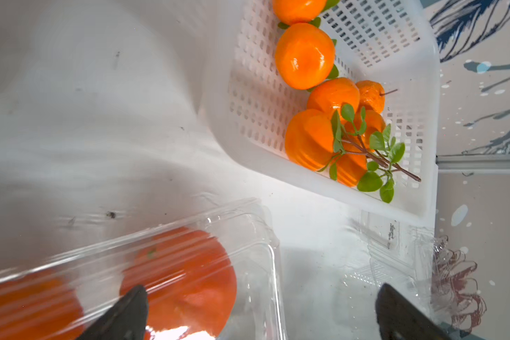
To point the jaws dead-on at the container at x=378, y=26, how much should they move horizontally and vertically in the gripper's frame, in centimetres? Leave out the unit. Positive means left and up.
[-16.7, 9.9]

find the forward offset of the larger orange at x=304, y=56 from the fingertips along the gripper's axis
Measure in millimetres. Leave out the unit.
197

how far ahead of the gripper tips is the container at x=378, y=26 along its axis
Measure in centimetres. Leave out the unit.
31.3

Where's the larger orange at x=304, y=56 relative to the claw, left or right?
right

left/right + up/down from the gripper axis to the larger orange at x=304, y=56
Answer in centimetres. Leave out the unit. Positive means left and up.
[-4.5, 7.0]

